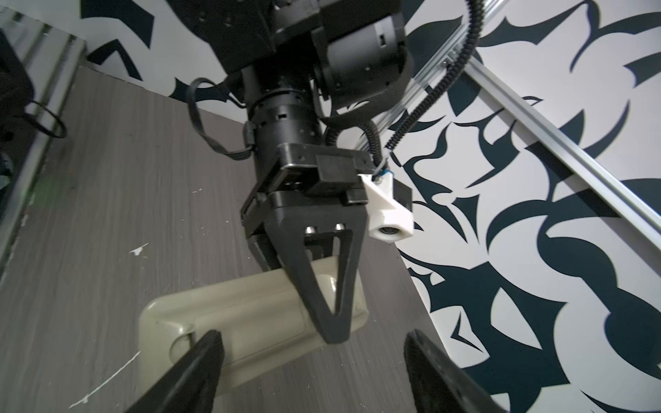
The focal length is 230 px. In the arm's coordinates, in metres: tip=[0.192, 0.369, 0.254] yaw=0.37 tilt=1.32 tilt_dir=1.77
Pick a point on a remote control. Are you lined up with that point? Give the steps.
Remote control: at (250, 307)
Where the gripper would land if lowered straight down: (266, 367)
Offset right in the picture ~ -0.017 m
Offset up in the picture ~ 0.022 m
Picture right, in the arm's axes = (cos(yaw), sin(yaw)) = (cos(0.37), sin(0.37)) = (0.932, 0.362)
Picture up, in the arm's axes = (-sin(yaw), cos(yaw)) = (-0.362, 0.932)
Move = offset right * picture right + offset up * picture up = -0.017 * (0.932, 0.362) + 0.022 * (-0.362, 0.932) = (-0.024, 0.014) m
Target = tip + move = (0.192, 0.369) + (-0.024, 0.014) = (0.168, 0.383) m
Length of the move = sqrt((-0.024)**2 + 0.014**2) = 0.028 m
Lined up (within 0.02 m)? 0.028 >= 0.02, so no
